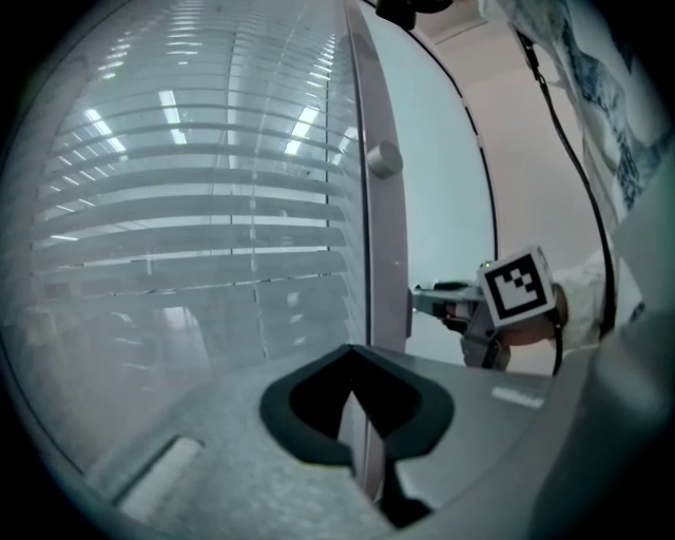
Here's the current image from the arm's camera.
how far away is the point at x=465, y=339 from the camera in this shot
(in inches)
6.0

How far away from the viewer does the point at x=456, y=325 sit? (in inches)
7.0

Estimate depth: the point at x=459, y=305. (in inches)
6.6

